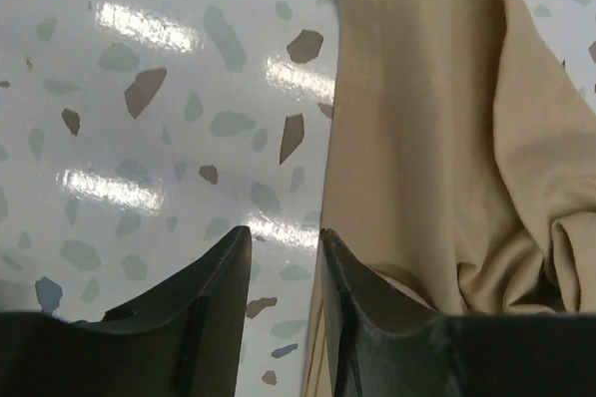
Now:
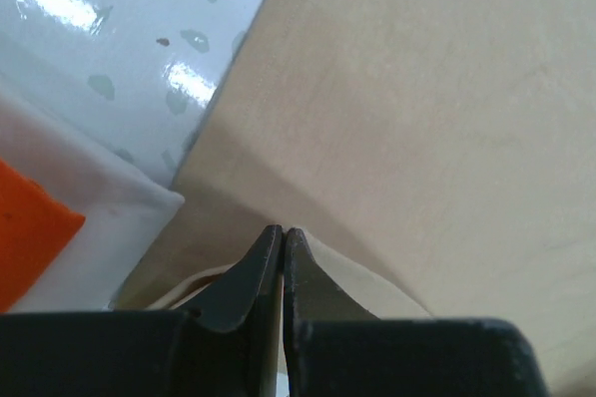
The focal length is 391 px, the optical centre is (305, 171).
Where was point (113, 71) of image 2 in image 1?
out of view
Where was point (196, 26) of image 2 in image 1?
out of view
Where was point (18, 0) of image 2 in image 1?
out of view
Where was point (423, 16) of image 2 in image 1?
[253, 32]
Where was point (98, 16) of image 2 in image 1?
out of view
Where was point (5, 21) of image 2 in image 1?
out of view
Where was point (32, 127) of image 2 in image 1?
out of view
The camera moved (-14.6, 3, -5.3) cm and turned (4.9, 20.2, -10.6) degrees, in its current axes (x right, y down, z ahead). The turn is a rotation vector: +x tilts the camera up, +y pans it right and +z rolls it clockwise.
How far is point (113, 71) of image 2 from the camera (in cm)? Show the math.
Match in image 1: out of view, so can't triangulate
Depth by eye ~ 15.9 cm
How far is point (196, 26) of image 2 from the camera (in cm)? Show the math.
Match in image 1: out of view, so can't triangulate
Depth by eye ~ 17.1 cm
